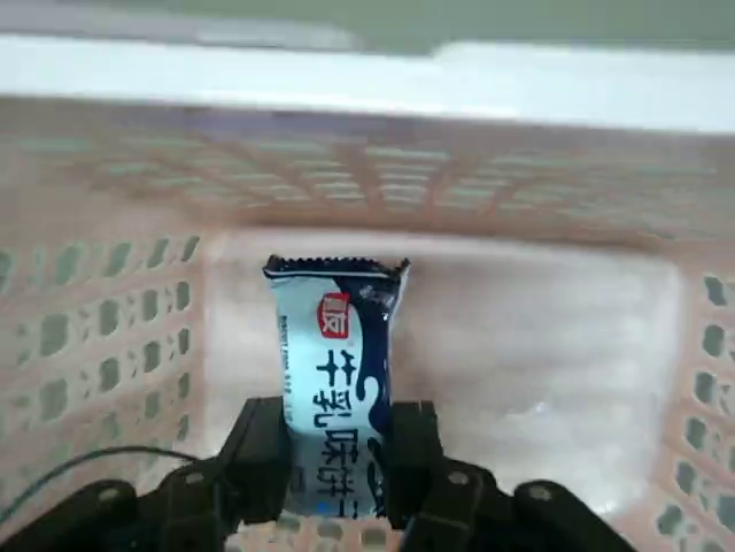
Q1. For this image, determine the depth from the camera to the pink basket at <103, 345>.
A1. In camera coordinates, the pink basket at <103, 345> has a depth of 16.0 cm.

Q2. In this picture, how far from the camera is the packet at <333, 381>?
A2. The z-distance from the camera to the packet at <333, 381> is 12.1 cm.

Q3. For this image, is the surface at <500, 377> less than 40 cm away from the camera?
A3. Yes

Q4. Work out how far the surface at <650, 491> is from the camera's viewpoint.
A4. The distance from the camera to the surface at <650, 491> comes out to 21.9 cm.

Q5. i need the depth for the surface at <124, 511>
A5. In this image, the depth of the surface at <124, 511> is roughly 9.0 cm.

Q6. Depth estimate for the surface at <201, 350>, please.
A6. The camera is separated from the surface at <201, 350> by 22.4 cm.

